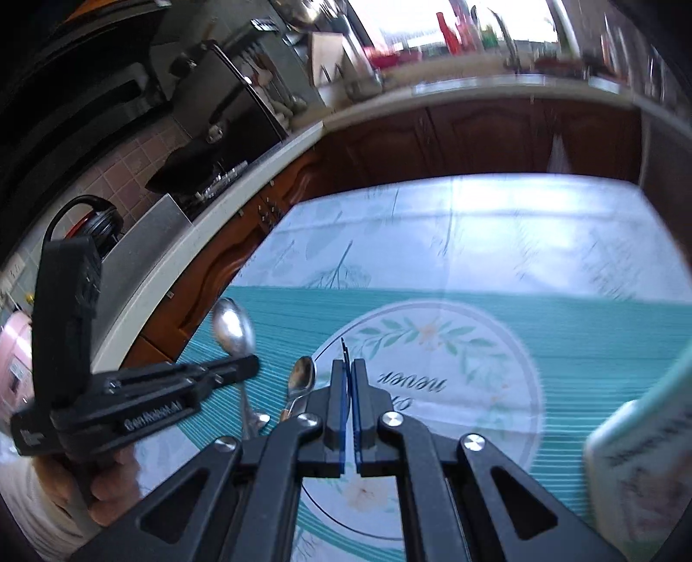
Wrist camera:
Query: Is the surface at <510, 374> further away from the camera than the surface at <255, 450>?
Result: yep
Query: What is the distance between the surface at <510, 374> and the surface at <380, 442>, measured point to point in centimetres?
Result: 14.4 centimeters
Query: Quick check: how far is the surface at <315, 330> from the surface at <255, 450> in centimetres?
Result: 21.1 centimeters
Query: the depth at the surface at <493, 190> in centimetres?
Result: 31.7 centimeters
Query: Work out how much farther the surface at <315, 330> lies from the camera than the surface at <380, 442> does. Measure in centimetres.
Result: 20.3 centimeters
